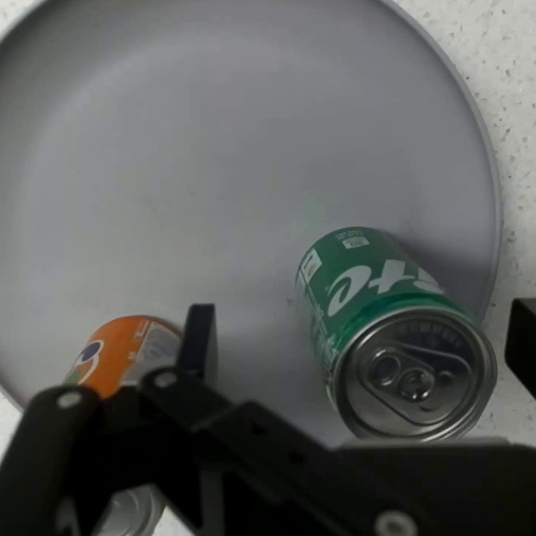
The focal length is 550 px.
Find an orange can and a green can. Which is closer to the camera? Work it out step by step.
Orange can: at (121, 353), depth ≈ 23.8 cm
Green can: at (363, 293), depth ≈ 19.4 cm
Compare the depths: 19.4 < 23.8
Closer: green can
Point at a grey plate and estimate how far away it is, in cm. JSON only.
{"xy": [218, 134], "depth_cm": 25.2}
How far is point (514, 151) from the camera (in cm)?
26.1
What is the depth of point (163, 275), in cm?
27.2
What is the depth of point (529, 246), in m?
0.275
